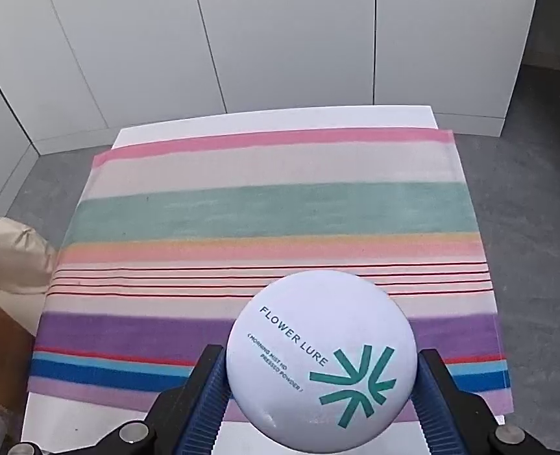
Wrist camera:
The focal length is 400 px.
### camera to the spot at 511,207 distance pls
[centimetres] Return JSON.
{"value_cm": 100.0}

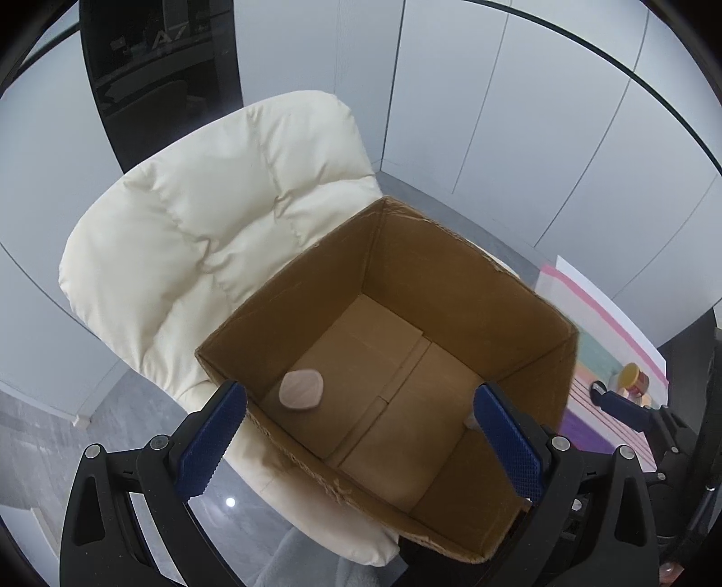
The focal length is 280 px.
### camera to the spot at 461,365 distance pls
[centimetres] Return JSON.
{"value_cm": 44.2}

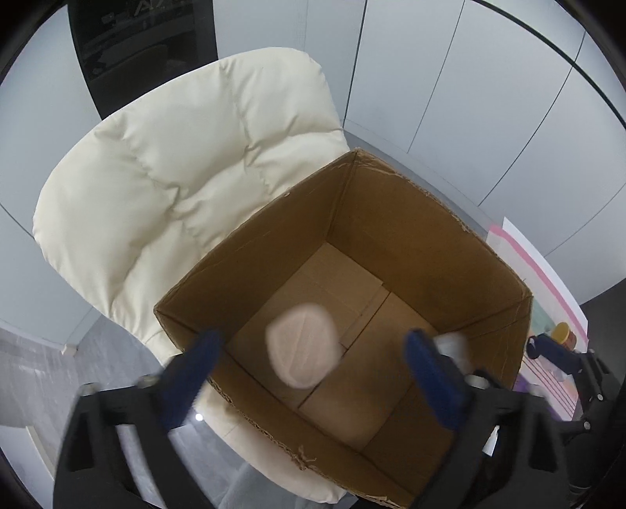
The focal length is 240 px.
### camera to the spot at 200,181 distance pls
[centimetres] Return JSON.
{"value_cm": 31.0}

